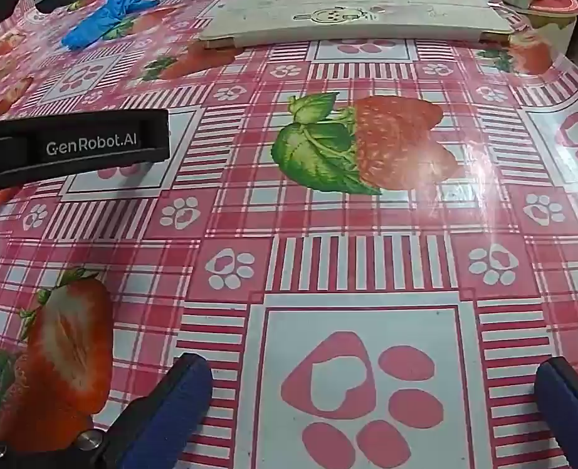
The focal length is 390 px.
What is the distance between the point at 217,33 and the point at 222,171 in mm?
159

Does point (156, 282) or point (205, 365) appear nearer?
point (205, 365)

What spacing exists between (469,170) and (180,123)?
15.6 centimetres

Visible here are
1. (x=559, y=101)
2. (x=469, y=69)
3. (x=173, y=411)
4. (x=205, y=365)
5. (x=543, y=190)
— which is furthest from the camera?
(x=469, y=69)

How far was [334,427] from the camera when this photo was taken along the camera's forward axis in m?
0.102

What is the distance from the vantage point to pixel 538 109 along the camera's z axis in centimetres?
17.8

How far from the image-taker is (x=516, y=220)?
0.439 feet

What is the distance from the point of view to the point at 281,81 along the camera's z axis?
0.226 m

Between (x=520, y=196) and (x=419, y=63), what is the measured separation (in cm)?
12.8

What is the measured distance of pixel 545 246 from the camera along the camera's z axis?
0.124m

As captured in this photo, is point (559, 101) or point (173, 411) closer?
point (173, 411)

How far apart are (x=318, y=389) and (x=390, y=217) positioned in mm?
71

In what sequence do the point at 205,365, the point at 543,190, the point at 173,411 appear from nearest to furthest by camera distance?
the point at 173,411, the point at 205,365, the point at 543,190

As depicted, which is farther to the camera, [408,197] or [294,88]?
[294,88]

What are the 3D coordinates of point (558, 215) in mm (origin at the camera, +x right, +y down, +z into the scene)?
(110, -9, 131)

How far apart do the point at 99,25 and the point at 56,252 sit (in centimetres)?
34.7

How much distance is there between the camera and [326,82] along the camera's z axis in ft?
0.715

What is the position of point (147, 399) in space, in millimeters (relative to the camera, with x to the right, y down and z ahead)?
(-37, 40, 86)

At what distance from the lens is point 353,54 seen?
24.1cm

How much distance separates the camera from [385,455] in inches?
3.67

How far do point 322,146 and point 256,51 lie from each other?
0.131 m

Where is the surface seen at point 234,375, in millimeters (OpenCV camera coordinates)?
(-19, 44, 117)

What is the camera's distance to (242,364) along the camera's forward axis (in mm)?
119
